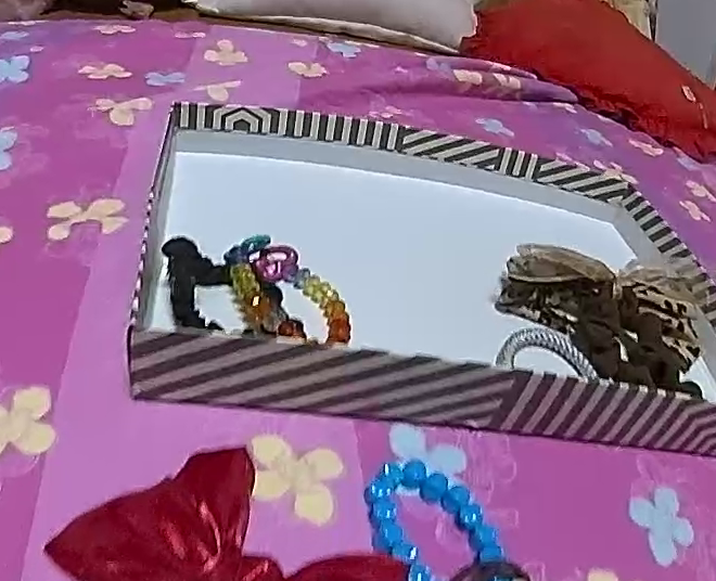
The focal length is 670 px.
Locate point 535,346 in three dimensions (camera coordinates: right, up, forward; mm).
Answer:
(91, -24, 335)

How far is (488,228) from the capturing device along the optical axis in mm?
426

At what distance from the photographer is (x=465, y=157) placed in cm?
45.2

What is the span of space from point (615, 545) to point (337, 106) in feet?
1.313

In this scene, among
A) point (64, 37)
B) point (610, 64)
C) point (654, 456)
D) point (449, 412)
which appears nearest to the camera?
point (449, 412)

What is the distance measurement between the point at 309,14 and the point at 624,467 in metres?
0.808

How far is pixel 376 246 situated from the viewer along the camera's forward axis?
372mm

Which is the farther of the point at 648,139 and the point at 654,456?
the point at 648,139

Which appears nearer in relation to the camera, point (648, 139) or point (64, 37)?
point (64, 37)

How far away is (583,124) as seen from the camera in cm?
72.0

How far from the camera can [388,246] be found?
0.377 m

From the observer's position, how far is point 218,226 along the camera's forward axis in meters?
0.356

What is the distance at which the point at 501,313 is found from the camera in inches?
13.82

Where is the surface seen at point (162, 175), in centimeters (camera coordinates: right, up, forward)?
(-10.0, 6.4, 34.2)

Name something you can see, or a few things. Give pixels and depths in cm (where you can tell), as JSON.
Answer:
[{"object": "colourful bead bracelet", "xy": [286, 292]}, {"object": "blue bead bracelet", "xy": [433, 530]}, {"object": "striped tray", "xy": [444, 389], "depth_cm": 25.7}]

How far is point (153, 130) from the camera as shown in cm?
43.5

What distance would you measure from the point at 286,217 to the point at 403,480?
7.24 inches

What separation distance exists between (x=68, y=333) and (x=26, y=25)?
0.567 m
